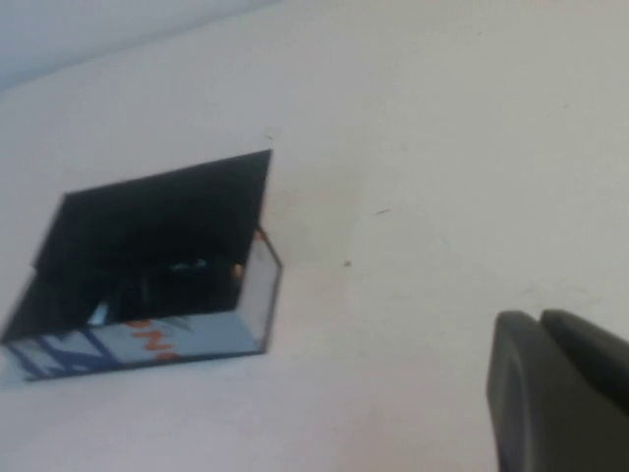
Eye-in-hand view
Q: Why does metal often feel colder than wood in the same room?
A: Metal conducts heat away from your skin faster than wood does.
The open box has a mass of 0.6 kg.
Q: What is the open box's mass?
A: 0.6 kg
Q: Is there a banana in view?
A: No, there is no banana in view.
Q: What's the depth to the case located at column 147, row 259 in centimetres?
A: 35.8 centimeters
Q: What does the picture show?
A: An open box with a dark inside and a printed, light-coloured side sits on a pale surface, with part of a dark gripper at the lower right.
Q: what is distance between the case located at column 147, row 259 and the spot at pixel column 526, row 160
(Unit: centimetres)
A: 24.0 centimeters
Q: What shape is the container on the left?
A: It is rectangular.
